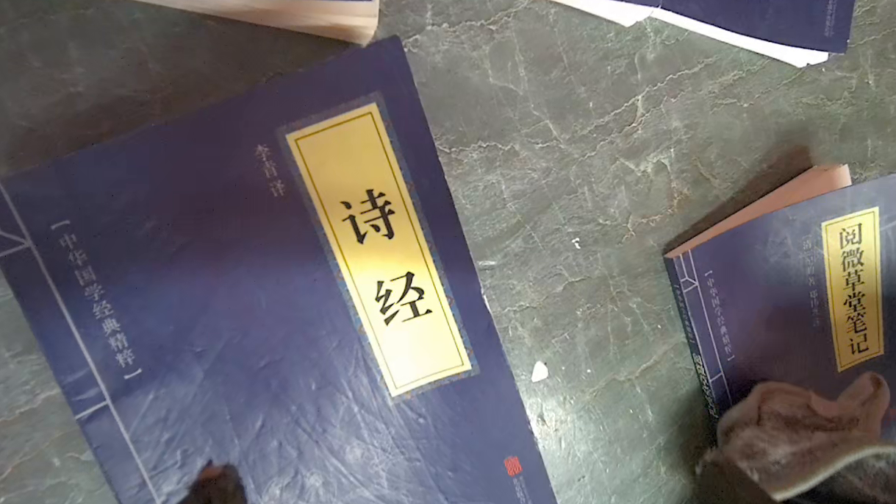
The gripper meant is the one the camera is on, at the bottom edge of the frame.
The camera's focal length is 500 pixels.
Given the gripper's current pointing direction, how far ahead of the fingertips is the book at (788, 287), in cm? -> 16.8
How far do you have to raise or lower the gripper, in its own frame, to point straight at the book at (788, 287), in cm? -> 7.7 down
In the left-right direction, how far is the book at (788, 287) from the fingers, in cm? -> 17.9 to the right
